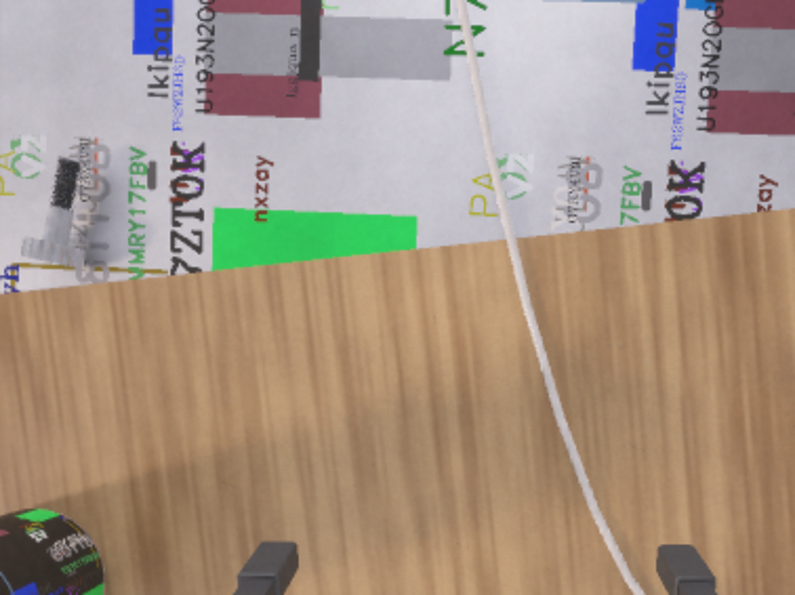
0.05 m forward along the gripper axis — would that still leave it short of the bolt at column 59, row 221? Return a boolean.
True

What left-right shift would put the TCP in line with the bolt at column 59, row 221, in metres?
0.151 m left.

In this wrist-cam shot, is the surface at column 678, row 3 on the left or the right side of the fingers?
Right.

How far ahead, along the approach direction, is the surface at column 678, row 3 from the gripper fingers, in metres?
0.107 m.

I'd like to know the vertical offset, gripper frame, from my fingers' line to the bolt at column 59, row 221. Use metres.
0.082 m up.

